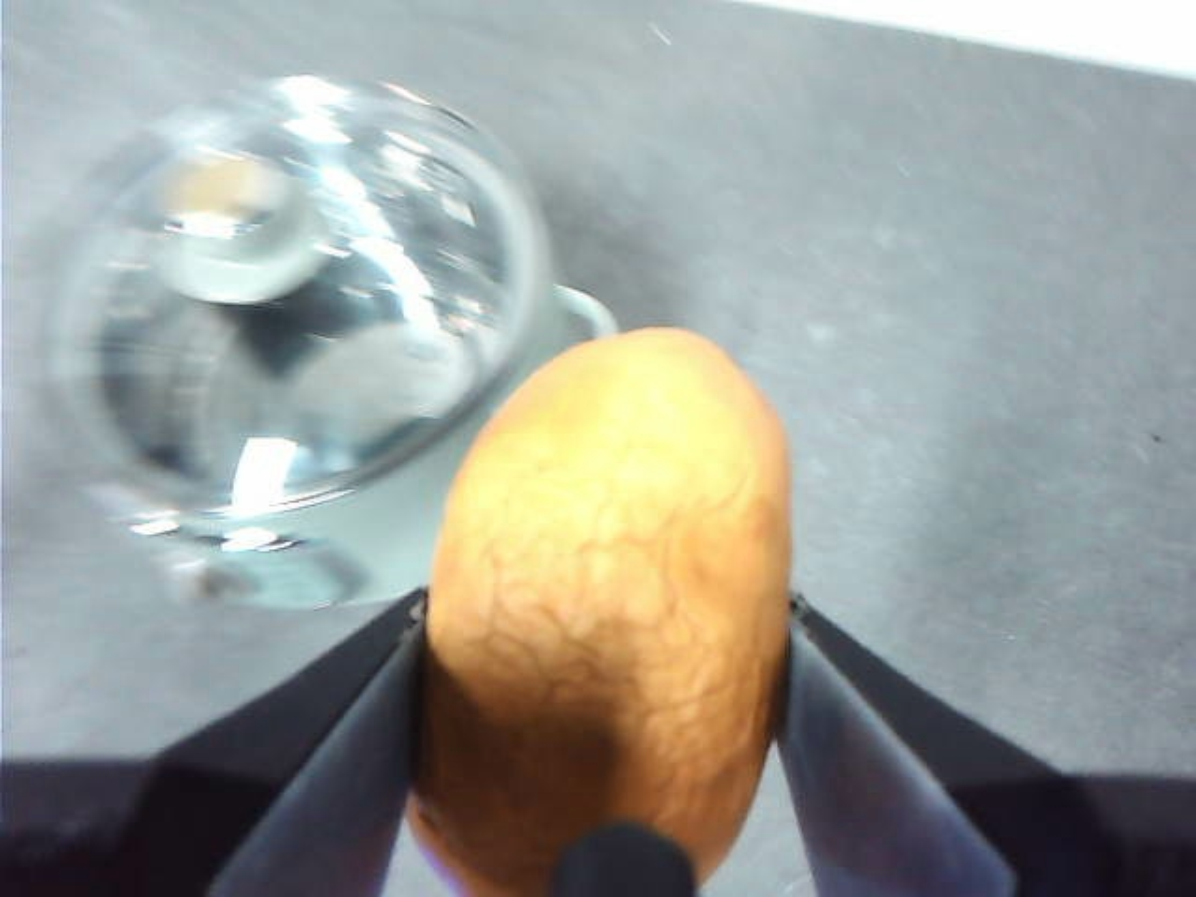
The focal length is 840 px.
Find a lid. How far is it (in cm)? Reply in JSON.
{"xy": [350, 327], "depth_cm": 49.8}
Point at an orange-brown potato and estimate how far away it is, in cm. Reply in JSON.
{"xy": [608, 606], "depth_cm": 9.4}
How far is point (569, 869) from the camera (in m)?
0.075
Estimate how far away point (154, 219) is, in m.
0.423
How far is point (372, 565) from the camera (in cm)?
38.6
